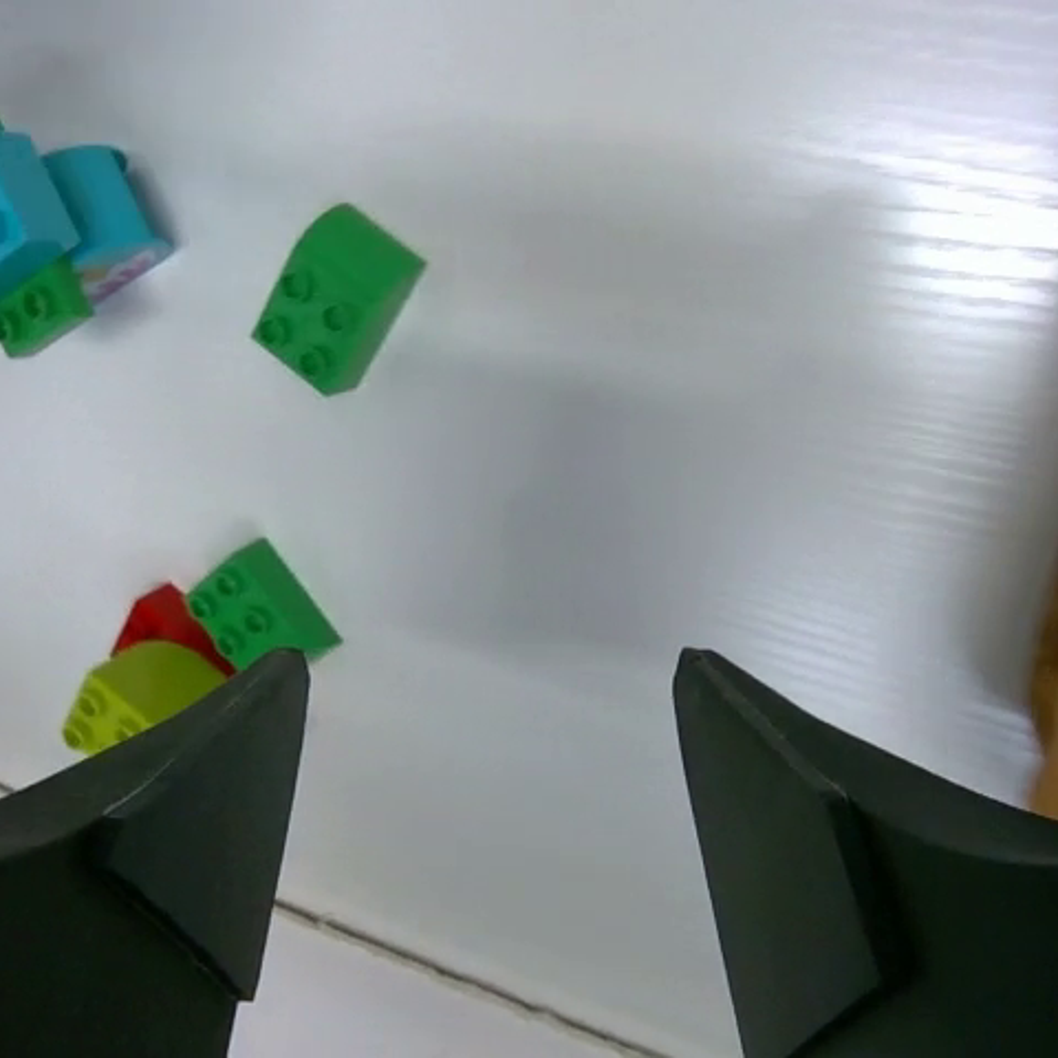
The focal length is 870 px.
Which horizontal direction in the image must a gripper holding the yellow-green lego at (139, 688) go to deliver it to the green brick at (344, 285), right or left?
Options: left | right
right

To shrink the gap between the yellow-green lego at (139, 688) and the green brick at (344, 285), which way in the picture should the yellow-green lego at (139, 688) be slid, left or right?
Options: left | right
right

